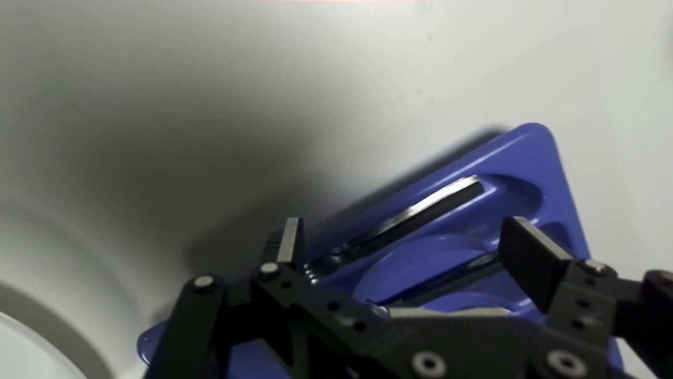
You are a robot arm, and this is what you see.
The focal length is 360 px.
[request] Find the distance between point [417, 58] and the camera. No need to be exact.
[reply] About 26 cm
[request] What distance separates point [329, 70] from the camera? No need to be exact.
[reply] About 25 cm
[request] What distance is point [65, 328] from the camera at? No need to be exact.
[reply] About 31 cm
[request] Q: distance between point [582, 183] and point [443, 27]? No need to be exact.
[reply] About 18 cm
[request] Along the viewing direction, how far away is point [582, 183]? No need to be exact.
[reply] About 30 cm
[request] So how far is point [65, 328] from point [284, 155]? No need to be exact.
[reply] About 24 cm
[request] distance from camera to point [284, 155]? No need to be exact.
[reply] About 27 cm
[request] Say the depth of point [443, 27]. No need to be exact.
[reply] About 25 cm
